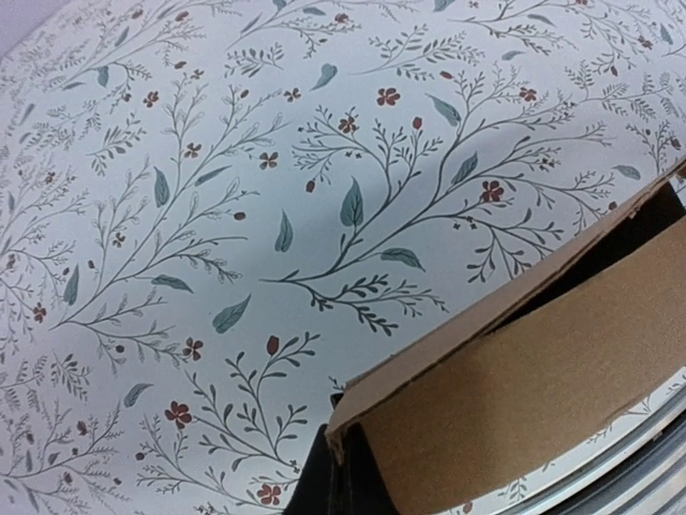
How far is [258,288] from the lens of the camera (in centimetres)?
21.9

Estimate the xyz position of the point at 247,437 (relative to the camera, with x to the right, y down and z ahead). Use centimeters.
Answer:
(-5.6, 11.3, 19.9)

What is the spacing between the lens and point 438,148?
8.84 inches

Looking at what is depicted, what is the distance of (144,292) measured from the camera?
0.23 metres

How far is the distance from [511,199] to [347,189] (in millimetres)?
104

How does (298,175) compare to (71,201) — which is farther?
(71,201)

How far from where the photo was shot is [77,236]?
9.71 inches

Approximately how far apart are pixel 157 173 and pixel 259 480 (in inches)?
8.87

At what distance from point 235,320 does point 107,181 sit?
0.16 m

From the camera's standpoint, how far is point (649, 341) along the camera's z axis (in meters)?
0.10

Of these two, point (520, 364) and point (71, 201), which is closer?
point (520, 364)

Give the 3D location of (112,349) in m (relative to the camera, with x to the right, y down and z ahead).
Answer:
(-0.163, 0.070, 0.222)

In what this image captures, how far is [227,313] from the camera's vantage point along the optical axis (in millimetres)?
217

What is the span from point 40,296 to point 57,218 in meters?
0.07

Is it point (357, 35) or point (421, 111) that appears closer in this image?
point (421, 111)

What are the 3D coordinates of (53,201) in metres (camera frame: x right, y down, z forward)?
(-0.260, -0.046, 0.260)

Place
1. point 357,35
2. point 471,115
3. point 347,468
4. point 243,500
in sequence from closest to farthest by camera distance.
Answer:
point 347,468, point 243,500, point 471,115, point 357,35

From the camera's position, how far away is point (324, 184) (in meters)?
0.23

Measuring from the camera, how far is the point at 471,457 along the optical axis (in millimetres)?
98

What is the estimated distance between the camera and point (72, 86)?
0.29 meters

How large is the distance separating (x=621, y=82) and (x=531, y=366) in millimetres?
276

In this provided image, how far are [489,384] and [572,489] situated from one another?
180mm

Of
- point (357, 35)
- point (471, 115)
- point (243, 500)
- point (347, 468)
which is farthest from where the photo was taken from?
point (357, 35)
